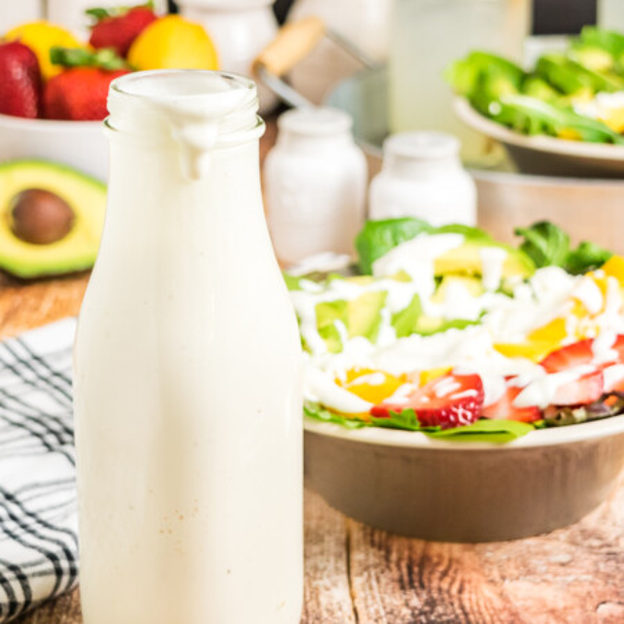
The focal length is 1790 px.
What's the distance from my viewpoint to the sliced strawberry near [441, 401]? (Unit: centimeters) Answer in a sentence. The range from the camera to the sliced strawberry near [441, 401] is 70.9 cm.
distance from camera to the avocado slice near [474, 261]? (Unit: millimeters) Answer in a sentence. The range from the camera to the avocado slice near [474, 261] is 824 mm.
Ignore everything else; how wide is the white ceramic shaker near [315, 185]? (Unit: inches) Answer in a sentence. Width-wise, the white ceramic shaker near [315, 185] comes in at 2.3 in.
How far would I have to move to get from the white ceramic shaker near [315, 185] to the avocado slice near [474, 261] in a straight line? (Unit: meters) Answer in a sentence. The vector from the white ceramic shaker near [315, 185] to the avocado slice near [474, 261] has a length of 0.243 m.
